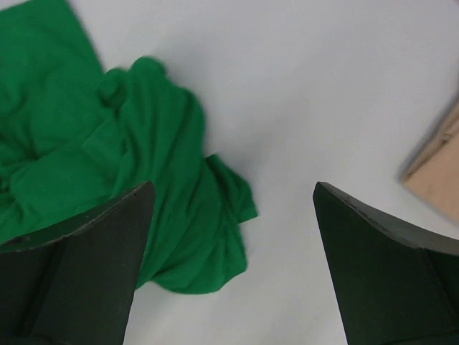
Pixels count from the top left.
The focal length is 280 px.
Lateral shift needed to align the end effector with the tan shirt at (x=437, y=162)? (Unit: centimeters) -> Around 24.5cm to the right.
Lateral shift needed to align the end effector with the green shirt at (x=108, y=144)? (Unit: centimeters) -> Around 12.8cm to the left.
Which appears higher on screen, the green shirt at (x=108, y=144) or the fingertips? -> The green shirt at (x=108, y=144) is higher in the photo.
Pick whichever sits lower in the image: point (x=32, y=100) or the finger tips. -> The finger tips are lower in the image.
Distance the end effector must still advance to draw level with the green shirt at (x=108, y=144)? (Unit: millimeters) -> 127mm in the pointing direction.
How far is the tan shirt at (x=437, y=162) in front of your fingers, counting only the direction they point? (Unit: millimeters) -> Roughly 138mm.
